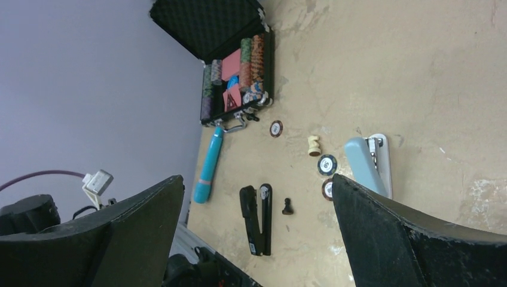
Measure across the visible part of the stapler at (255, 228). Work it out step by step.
Physical size ≈ 13.3 cm
Endpoints: (255, 191), (255, 255)
Size in pixels = 255 − 191 = 64 px
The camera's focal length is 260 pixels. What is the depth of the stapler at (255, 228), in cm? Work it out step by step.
Depth = focal length × physical size ÷ size in pixels = 260 × 13.3 ÷ 64 = 54.0 cm
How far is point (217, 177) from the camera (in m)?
0.754
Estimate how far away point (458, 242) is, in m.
0.055
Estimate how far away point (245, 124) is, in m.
0.678
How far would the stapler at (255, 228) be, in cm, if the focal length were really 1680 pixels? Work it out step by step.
Depth = focal length × physical size ÷ size in pixels = 1680 × 13.3 ÷ 64 = 349.1 cm
